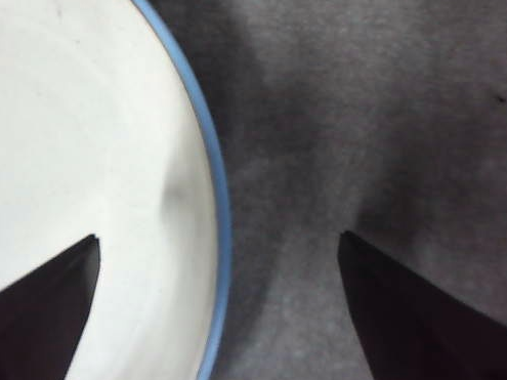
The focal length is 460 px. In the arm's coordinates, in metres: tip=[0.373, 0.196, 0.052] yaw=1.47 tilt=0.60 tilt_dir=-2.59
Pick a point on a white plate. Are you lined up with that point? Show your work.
White plate: at (15, 98)
Spot straight below the gripper: (222, 248)
Gap right in the image: about -0.079 m
Gap up in the image: about 0.045 m
Image right, in the arm's axes = (cos(yaw), sin(yaw)) = (cos(1.47), sin(1.47)) = (0.101, 0.995)
Image up, in the arm's axes = (-sin(yaw), cos(yaw)) = (-0.995, 0.101)
Move = gap right * image right + gap up * image up = -0.079 * (0.101, 0.995) + 0.045 * (-0.995, 0.101) = (-0.053, -0.074) m
New position = tip + move = (0.373, 0.196) + (-0.053, -0.074) = (0.320, 0.122) m
Distance to move = sqrt((-0.053)^2 + (-0.074)^2) = 0.091 m
Lined up (within 0.02 m)? 0.091 >= 0.02, so no
